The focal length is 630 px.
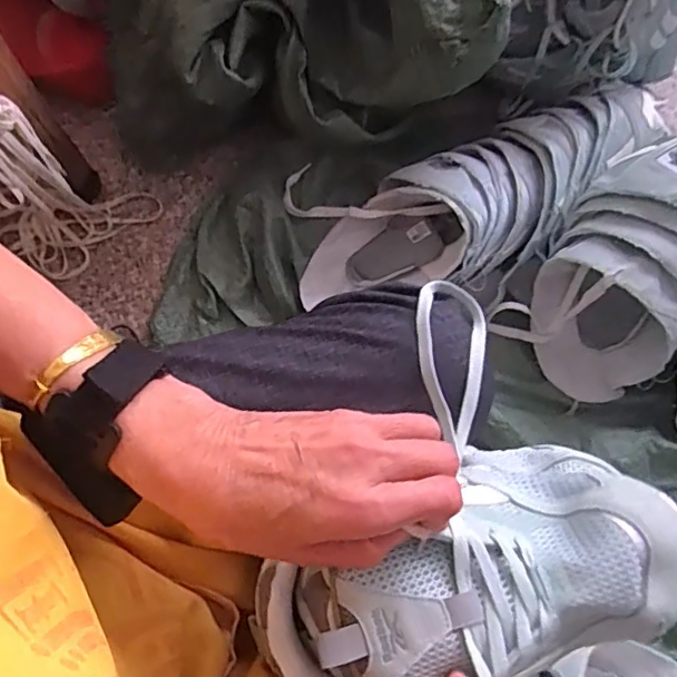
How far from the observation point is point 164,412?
28.5cm

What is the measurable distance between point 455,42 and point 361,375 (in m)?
0.46

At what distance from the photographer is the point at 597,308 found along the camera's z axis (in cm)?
78.3

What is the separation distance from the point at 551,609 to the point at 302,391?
175 millimetres

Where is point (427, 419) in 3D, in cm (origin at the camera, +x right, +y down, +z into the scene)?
(4.5, 4.1, 31.9)

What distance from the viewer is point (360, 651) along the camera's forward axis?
29.8cm

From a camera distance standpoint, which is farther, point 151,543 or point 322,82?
point 322,82

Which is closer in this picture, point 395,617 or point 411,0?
point 395,617

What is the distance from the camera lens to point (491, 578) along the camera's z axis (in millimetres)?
323

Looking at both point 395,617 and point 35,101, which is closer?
point 395,617

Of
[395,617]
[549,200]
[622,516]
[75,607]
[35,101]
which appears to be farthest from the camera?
[549,200]

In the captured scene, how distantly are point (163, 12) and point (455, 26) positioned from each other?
13.08 inches

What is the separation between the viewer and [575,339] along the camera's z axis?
80.9 centimetres

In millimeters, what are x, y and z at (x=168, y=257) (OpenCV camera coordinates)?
(-236, -112, 874)

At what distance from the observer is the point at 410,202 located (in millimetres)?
814

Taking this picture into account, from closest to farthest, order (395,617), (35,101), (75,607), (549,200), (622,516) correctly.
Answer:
1. (75,607)
2. (395,617)
3. (622,516)
4. (35,101)
5. (549,200)

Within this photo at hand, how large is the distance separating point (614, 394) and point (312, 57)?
1.878 feet

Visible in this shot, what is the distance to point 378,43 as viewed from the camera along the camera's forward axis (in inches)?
30.66

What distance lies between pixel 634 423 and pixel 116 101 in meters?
0.81

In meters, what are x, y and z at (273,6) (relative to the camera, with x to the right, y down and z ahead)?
(-0.074, -0.374, 0.725)

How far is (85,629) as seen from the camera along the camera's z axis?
0.26 meters

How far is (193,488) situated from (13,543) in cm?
7.5

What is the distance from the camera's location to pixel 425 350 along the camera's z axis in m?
0.36
